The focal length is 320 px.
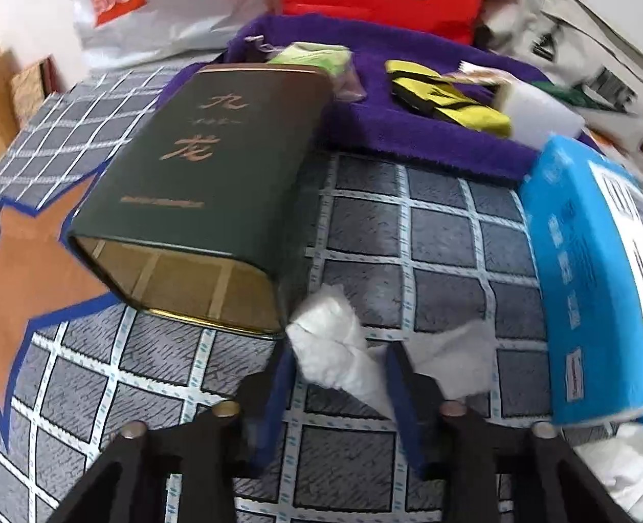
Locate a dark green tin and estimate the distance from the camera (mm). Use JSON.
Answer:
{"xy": [204, 185], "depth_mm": 87}

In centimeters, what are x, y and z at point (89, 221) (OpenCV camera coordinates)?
(-7.5, -1.3, 8.1)

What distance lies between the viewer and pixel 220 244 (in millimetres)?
77

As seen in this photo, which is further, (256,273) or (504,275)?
(504,275)

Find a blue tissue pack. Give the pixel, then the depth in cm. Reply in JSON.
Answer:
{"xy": [608, 283], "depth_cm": 8.8}

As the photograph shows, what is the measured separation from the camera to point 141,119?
21.0 centimetres

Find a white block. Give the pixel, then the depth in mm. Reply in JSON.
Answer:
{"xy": [538, 111], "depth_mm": 186}

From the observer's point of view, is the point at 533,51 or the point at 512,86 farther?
the point at 533,51

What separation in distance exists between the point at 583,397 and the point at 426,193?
0.139 m

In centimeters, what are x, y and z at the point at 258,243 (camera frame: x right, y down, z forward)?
(-1.6, -0.5, 7.9)

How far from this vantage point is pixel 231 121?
105 mm

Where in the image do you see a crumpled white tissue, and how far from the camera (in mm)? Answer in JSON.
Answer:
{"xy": [337, 350], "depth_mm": 105}

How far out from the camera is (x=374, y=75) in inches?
9.86

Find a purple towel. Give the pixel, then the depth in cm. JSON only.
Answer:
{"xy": [394, 129], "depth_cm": 16.5}

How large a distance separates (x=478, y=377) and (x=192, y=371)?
121mm

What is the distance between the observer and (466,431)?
63mm

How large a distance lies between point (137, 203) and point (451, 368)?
133 mm

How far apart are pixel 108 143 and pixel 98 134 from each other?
0.091 ft

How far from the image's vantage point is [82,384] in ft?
0.346

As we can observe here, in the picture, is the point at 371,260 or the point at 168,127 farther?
the point at 371,260

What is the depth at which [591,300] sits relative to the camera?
0.098 meters

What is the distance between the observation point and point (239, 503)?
3.48 inches

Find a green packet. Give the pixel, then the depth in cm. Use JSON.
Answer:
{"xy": [312, 54], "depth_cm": 20.1}
